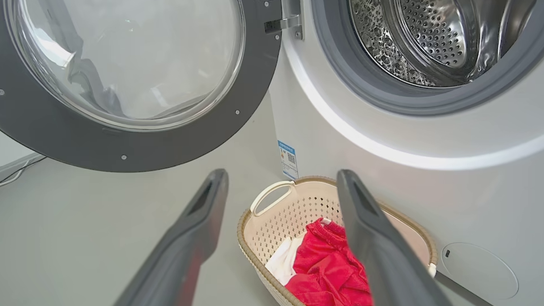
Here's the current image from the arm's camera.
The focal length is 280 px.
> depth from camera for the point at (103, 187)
33.8 in.
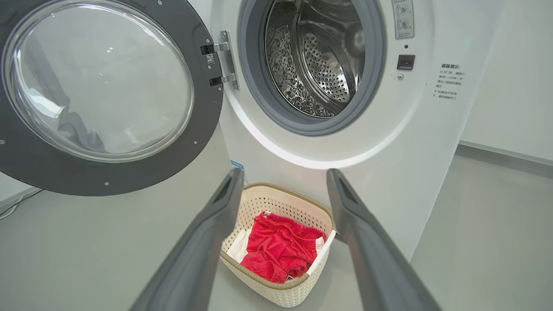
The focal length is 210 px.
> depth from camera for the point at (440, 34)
10.2 in.
